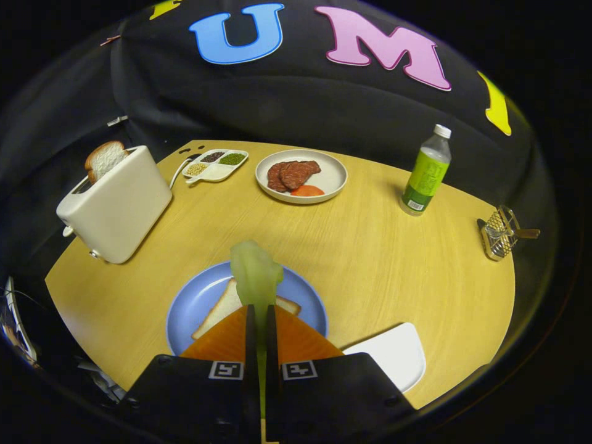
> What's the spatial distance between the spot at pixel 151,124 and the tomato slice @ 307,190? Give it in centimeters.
80.9 cm
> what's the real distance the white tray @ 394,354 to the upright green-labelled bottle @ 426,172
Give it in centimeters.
33.1 cm
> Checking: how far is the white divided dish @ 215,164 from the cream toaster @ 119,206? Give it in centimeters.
28.6 cm
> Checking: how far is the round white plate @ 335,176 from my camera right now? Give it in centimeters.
45.0 cm
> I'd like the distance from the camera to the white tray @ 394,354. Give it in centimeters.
18.6 cm
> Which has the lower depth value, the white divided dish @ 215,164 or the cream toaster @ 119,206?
The cream toaster
